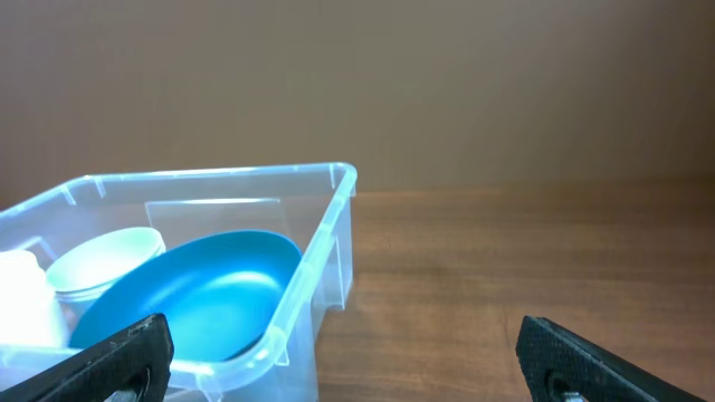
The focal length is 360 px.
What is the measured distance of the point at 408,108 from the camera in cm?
57.4

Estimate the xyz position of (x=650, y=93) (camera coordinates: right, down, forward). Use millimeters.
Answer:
(427, -154, 517)

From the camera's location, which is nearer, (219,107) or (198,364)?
(198,364)

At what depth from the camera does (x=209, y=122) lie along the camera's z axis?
2.085 feet

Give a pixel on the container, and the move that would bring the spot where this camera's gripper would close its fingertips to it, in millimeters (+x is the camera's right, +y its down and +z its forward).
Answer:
(318, 241), offset (-23, -7, 149)

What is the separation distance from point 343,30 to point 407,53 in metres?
0.100

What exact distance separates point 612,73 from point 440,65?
24.2 cm

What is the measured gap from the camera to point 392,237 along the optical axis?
499 millimetres

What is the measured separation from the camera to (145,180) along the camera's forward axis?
443 mm

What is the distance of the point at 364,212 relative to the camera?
1.869ft

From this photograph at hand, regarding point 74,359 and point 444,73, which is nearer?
point 74,359

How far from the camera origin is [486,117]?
564 mm

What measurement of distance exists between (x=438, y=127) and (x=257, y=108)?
0.302m

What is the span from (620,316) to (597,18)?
0.394 metres

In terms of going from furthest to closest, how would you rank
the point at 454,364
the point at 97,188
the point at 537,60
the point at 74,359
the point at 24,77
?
the point at 24,77 > the point at 537,60 > the point at 97,188 > the point at 454,364 > the point at 74,359

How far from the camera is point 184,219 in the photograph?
1.512 feet

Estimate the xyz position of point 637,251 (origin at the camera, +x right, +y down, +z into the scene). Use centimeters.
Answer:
(32.3, 6.0, 41.0)

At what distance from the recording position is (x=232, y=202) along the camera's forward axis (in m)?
0.435
